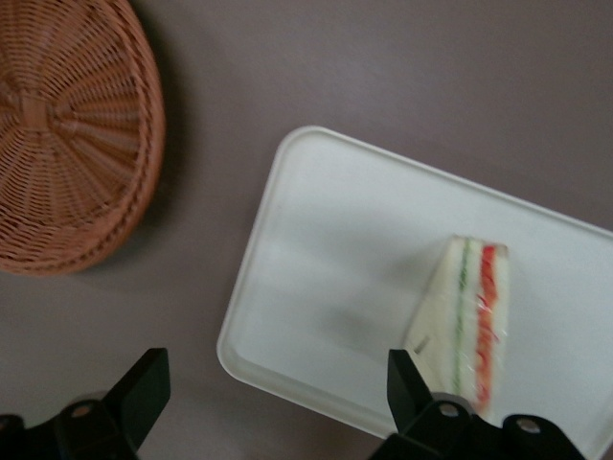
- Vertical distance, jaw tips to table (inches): 7.6
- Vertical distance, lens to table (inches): 13.3
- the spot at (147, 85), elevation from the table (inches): 2.2
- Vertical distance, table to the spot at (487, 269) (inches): 1.1
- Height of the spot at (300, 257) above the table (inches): 0.0
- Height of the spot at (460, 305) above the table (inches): 2.1
